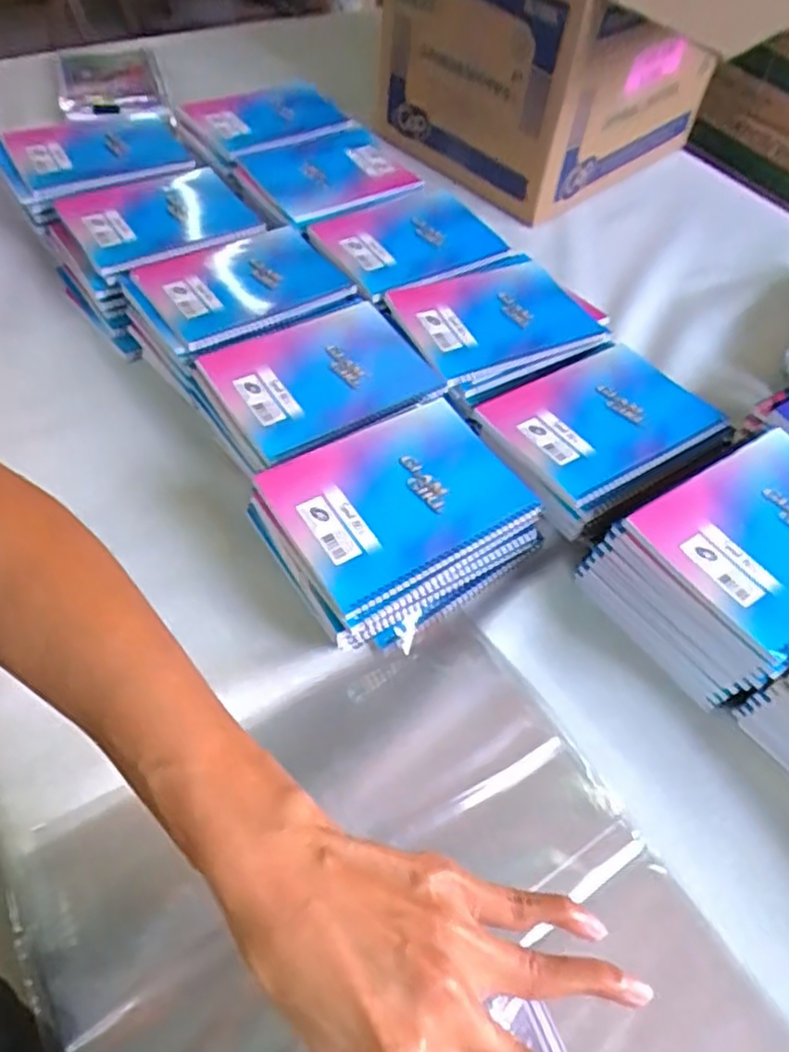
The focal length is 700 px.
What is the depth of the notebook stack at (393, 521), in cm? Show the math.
Edges: (292, 583), (492, 450)
Real span: about 21.1 cm
Span in pixels = sqrt((492 - 292)^2 + (583 - 450)^2) = 240 px
Distance = focal length * real span / span in pixels = 700 * 21.1 / 240 = 61.5 cm
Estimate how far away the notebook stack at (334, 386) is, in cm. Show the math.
Edges: (217, 419), (405, 339)
Real span: about 20.4 cm
Span in pixels = sqrt((405 - 217)^2 + (419 - 339)^2) = 204 px
Distance = focal length * real span / span in pixels = 700 * 20.4 / 204 = 70.0 cm
